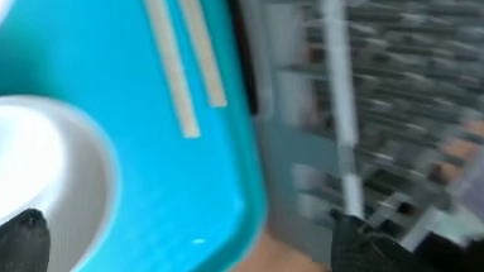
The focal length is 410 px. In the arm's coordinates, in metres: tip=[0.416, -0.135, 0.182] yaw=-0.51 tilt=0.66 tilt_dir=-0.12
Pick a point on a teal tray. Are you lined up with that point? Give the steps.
Teal tray: pixel (71, 52)
Spot straight below the gripper: (7, 86)
Error right in the picture ≈ 0.039 m
Error up in the picture ≈ 0.018 m
Picture right, in the arm's axes = (cos(yaw), sin(yaw)) = (cos(-0.51), sin(-0.51)) = (0.873, -0.488)
Picture up, in the arm's axes = (-sin(yaw), cos(yaw)) = (0.488, 0.873)
Move = error right × picture right + error up × picture up = 0.039 × (0.873, -0.488) + 0.018 × (0.488, 0.873) = (0.043, -0.003) m
New position = tip + move = (0.416, -0.135) + (0.043, -0.003) = (0.459, -0.138) m
Length of the move = √(0.043² + (-0.003)²) = 0.043 m
Lined up (within 0.02 m)? 0.043 ≥ 0.02, so no
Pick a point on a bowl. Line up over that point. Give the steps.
Bowl: pixel (12, 154)
Spot straight below the gripper: (7, 86)
Error right in the picture ≈ -0.002 m
Error up in the picture ≈ -0.041 m
Picture right, in the arm's axes = (cos(yaw), sin(yaw)) = (cos(-0.51), sin(-0.51)) = (0.873, -0.488)
Picture up, in the arm's axes = (-sin(yaw), cos(yaw)) = (0.488, 0.873)
Move = error right × picture right + error up × picture up = -0.002 × (0.873, -0.488) + (-0.041) × (0.488, 0.873) = (-0.022, -0.035) m
New position = tip + move = (0.416, -0.135) + (-0.022, -0.035) = (0.394, -0.170) m
Length of the move = √((-0.022)² + (-0.035)²) = 0.041 m
Lined up already (within 0.02 m)? 0.041 ≥ 0.02, so no
